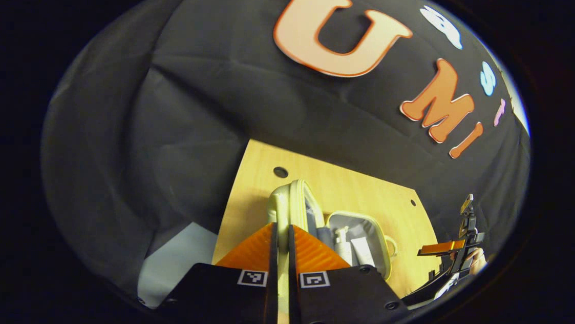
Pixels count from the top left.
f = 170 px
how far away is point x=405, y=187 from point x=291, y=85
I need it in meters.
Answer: 0.985 meters
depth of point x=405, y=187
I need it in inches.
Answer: 34.1 inches
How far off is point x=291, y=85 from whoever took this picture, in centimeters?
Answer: 43.4 centimeters
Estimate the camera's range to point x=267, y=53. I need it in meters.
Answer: 0.346 meters
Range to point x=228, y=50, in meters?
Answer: 0.332 meters
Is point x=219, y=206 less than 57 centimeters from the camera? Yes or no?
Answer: no
